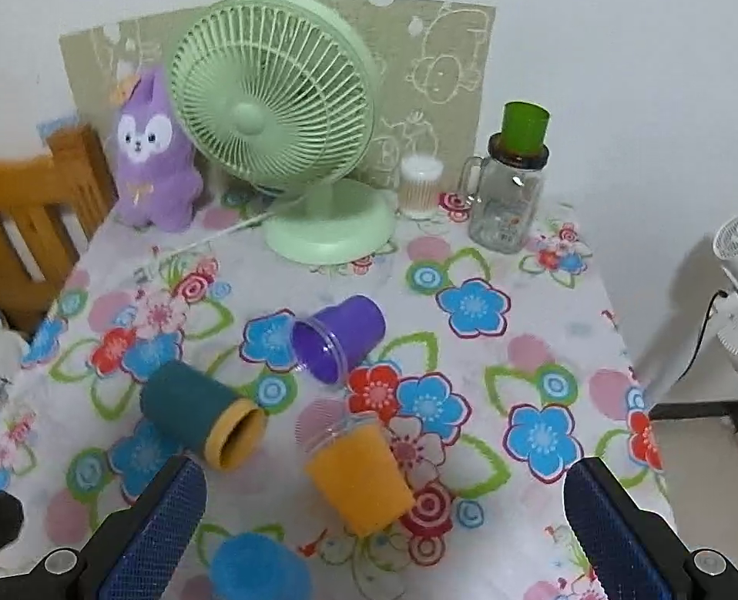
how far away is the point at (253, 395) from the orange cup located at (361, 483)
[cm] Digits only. 16.3
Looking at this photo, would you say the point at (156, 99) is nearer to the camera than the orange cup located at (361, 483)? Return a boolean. False
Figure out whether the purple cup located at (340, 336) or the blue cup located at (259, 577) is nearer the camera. blue cup
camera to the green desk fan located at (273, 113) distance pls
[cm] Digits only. 38.8
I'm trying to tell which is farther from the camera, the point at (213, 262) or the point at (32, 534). point at (213, 262)
